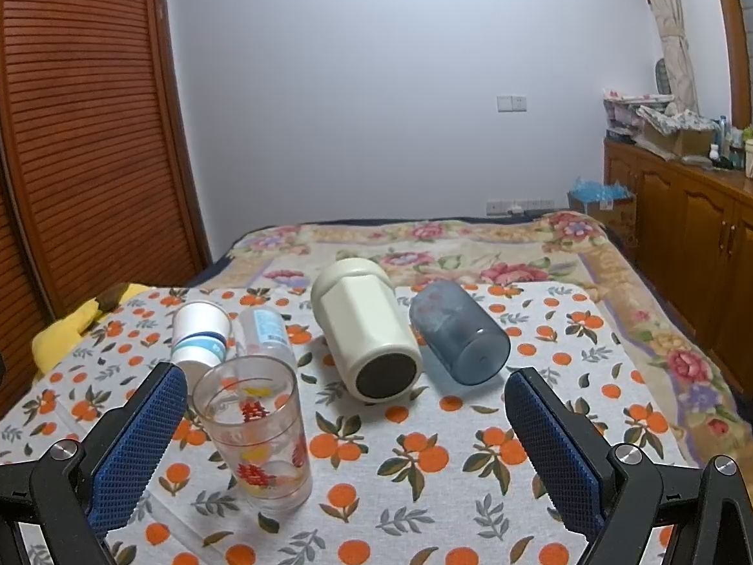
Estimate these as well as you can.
**Camera distance of the blue tumbler at (462,334) (cm)? No need to be exact. Answer in JSON.**
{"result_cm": 34}

**Not the length, the width: how wide is the blue tumbler at (462,334) (cm)? No need to be exact. Answer in JSON.**
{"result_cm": 6}

**Find the distance between the orange-print cloth at (426,542) and the camera. Answer in cm. No need to be exact. Answer in JSON.**
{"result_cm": 21}

